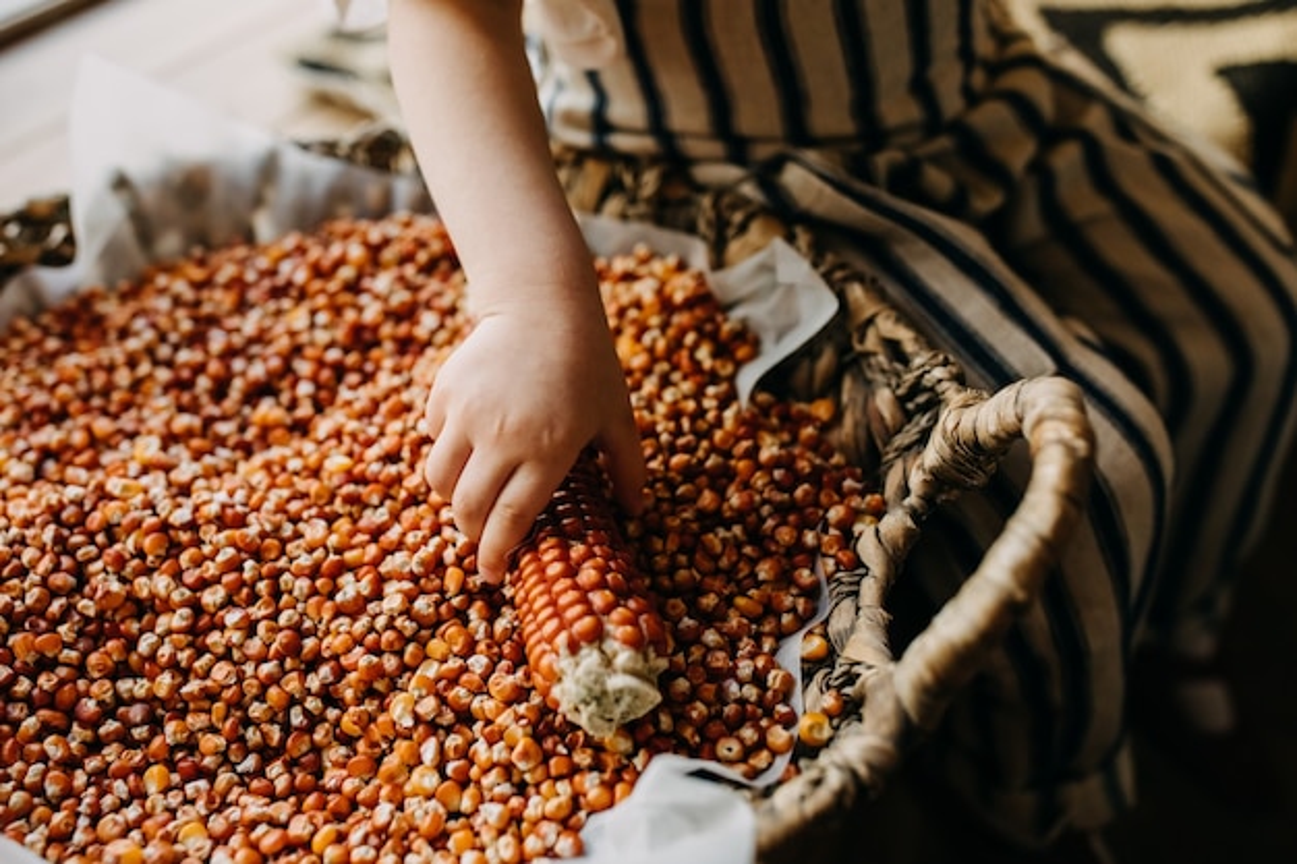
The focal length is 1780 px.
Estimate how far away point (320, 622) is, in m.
0.60
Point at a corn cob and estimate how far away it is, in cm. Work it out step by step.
Position in the image: (587, 610)
Edge pixels: (579, 458), (610, 734)
Apparent size = √((610 - 579)² + (734 - 458)²) = 278 px
Physical size ≈ 8.7 cm
Distance = focal length × physical size / apparent size = 1780 × 8.7 / 278 = 55.7 cm
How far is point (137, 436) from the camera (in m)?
0.68
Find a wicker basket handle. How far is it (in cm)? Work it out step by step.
Position in the image: (1018, 535)
Edge pixels: (927, 726), (1051, 378)
Apparent size = √((1051 - 927)² + (726 - 378)²) = 369 px
Physical size ≈ 10.5 cm
Distance = focal length × physical size / apparent size = 1780 × 10.5 / 369 = 50.7 cm
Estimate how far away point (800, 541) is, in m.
0.62
